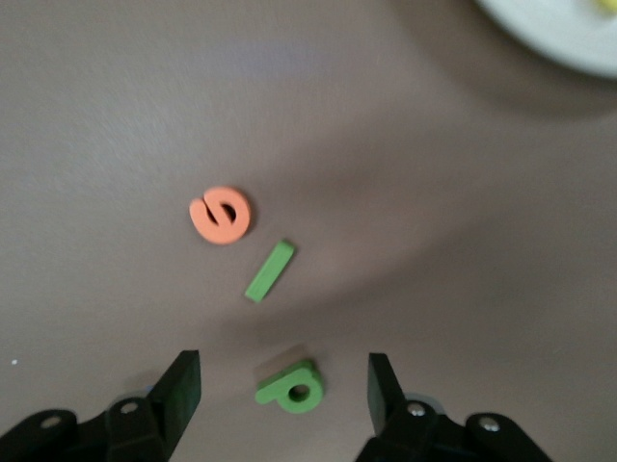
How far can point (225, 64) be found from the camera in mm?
163

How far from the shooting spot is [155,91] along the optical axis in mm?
164

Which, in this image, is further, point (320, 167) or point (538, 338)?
point (538, 338)

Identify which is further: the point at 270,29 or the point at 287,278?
the point at 287,278

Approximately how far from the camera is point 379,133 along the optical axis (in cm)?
17.1

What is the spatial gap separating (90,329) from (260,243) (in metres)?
0.099

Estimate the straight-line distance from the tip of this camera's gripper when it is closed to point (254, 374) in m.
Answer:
0.041

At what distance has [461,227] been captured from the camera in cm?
18.2

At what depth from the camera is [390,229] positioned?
18.1cm

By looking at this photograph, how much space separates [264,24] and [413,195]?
0.332 feet

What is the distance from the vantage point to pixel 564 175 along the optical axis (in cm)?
17.7

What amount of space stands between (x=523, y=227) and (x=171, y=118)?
0.175m

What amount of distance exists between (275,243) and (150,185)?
0.210 feet

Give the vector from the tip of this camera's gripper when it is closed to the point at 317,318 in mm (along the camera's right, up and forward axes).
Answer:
(14, 16, 27)

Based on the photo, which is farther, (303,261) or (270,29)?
(303,261)

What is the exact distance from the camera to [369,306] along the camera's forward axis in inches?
7.47

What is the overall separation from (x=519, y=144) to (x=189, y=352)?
17.2 cm

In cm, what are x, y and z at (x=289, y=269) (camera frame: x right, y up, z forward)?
(-1.0, -1.8, 18.4)

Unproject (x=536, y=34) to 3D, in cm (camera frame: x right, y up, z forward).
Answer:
(8.4, 7.4, 13.8)

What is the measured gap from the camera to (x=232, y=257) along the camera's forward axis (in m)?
0.182

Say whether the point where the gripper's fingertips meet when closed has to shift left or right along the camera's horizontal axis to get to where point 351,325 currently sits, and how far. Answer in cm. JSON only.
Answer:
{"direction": "right", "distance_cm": 3.2}

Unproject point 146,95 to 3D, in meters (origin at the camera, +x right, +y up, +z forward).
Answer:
(-0.073, 0.061, 0.164)

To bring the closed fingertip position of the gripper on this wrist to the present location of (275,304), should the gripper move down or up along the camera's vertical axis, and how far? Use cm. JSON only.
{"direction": "up", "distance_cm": 2.3}

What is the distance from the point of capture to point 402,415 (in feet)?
0.354

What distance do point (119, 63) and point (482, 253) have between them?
0.191 metres
